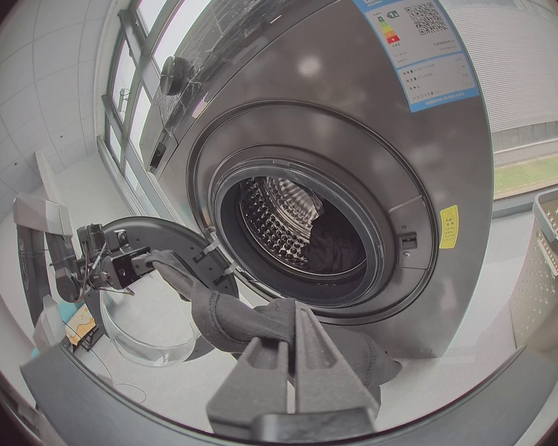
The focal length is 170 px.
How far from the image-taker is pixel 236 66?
0.137 metres

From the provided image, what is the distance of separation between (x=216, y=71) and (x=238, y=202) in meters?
0.255

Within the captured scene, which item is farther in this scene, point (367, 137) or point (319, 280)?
point (319, 280)

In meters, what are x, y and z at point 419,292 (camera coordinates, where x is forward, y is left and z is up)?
(0.195, -0.207, -0.106)

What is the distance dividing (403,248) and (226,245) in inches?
13.64

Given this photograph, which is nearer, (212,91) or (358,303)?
(212,91)

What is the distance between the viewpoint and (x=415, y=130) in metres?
0.105

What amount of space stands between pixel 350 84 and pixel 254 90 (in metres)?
0.098

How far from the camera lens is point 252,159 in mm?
214

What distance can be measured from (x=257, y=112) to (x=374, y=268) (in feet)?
0.836

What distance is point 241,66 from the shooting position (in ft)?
0.443

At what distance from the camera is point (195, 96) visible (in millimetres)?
180

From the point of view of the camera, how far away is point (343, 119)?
0.432 feet

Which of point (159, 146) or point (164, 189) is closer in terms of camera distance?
point (159, 146)

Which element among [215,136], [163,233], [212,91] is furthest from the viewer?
[163,233]

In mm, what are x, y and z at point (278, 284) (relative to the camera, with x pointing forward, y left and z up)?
(409, 2, -154)

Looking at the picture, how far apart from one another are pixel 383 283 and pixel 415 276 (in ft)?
0.170

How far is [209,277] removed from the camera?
39.1cm

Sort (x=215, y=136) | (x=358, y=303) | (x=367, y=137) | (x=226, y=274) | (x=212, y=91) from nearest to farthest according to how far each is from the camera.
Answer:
(x=367, y=137) < (x=212, y=91) < (x=215, y=136) < (x=358, y=303) < (x=226, y=274)

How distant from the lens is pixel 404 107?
99 millimetres

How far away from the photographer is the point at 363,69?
0.316 feet

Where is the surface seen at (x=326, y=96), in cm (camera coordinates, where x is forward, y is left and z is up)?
(12.5, -4.2, 11.4)

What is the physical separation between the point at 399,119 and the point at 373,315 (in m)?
0.333
